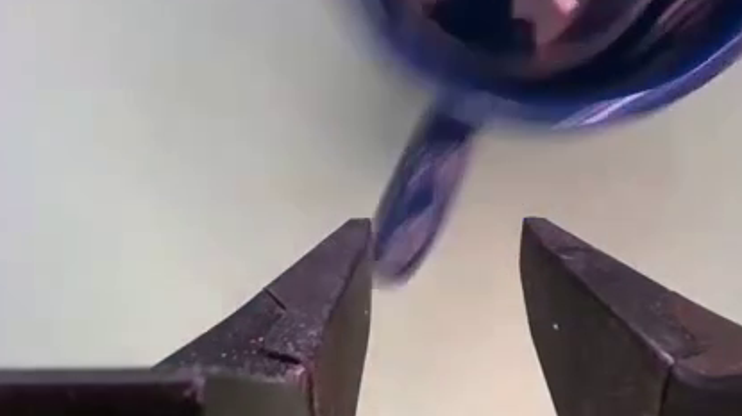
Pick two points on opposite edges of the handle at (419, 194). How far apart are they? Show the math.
True size ≈ 1.8 cm
Opposite edges: (391, 181), (449, 209)
Size in the image = √((449 − 391)² + (209 − 181)²) = 64 px
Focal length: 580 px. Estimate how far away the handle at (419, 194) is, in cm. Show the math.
Depth = focal length × true size ÷ size in the image = 580 × 1.8 ÷ 64 = 16.3 cm
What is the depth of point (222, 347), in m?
0.060
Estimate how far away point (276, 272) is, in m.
0.246
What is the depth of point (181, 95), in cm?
23.5
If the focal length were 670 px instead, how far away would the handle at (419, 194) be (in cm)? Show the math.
Depth = focal length × true size ÷ size in the image = 670 × 1.8 ÷ 64 = 18.8 cm
